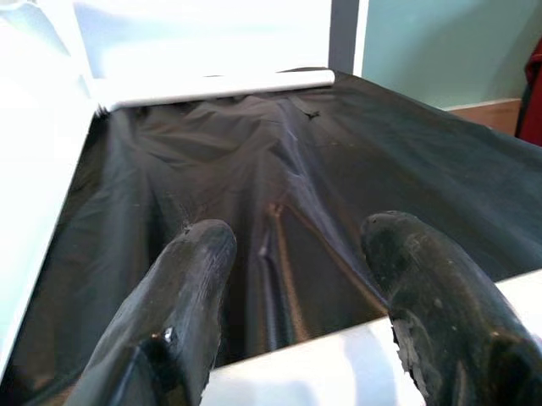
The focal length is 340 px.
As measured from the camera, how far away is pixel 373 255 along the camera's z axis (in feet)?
0.312

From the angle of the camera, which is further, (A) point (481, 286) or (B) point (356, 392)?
(B) point (356, 392)

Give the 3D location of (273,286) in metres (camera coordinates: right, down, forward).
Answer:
(0.002, 0.048, 0.187)

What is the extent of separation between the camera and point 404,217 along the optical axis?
9.0cm

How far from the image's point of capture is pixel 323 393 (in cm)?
12.8

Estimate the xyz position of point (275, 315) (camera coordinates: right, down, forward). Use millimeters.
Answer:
(2, 57, 169)

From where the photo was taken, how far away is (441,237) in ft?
0.253

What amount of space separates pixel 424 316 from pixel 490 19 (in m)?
0.988

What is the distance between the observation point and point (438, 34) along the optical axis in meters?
0.803

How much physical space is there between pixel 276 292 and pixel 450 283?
127mm

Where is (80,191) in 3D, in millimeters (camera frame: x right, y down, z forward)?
(-166, -6, 300)

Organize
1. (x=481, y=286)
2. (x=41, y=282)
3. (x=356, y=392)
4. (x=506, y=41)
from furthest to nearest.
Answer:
(x=506, y=41) → (x=41, y=282) → (x=356, y=392) → (x=481, y=286)

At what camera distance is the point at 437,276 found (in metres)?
0.067

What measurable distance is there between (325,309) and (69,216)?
0.211 meters

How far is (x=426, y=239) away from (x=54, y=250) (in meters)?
0.235

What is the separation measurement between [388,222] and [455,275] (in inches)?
1.01

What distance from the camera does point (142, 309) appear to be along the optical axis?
6.2cm

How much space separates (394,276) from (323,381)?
74mm

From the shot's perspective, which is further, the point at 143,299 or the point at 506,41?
the point at 506,41

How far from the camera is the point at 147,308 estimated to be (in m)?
0.062

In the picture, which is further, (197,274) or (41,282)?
(41,282)

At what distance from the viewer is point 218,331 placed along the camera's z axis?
79 millimetres

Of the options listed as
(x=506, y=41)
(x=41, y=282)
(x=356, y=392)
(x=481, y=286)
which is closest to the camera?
(x=481, y=286)
